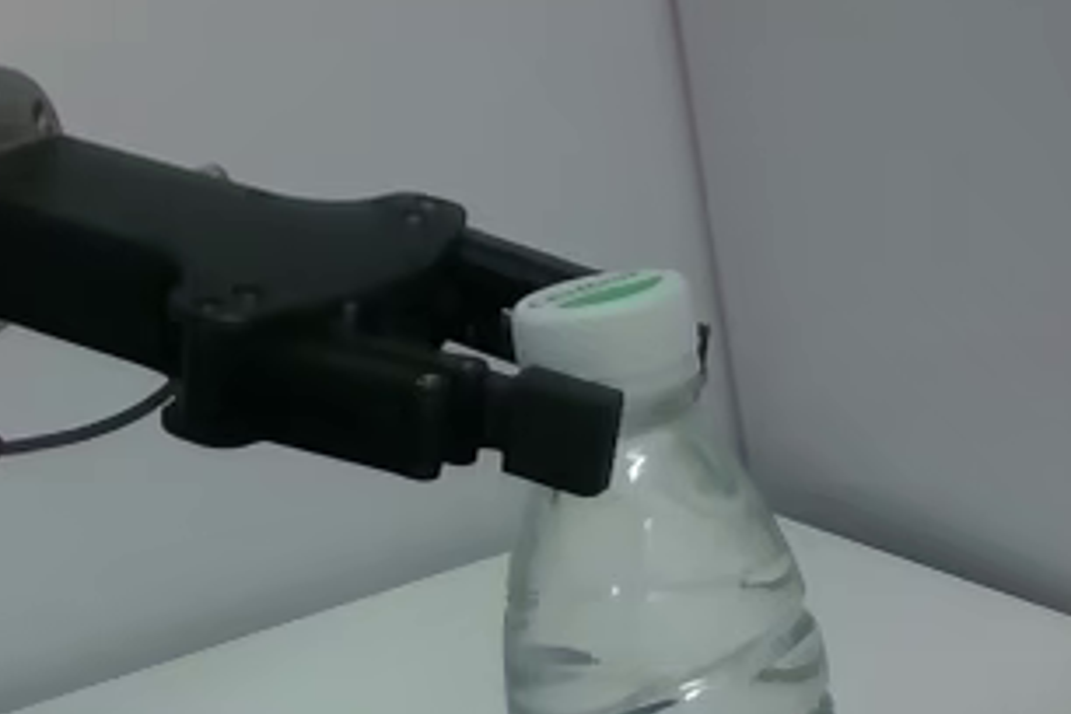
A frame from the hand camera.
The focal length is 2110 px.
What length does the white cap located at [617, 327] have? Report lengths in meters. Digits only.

0.032

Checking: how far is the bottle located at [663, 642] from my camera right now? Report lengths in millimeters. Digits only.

372

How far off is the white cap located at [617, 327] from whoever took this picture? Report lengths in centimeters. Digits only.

36.3

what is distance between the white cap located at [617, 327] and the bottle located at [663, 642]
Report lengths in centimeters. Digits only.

5.5

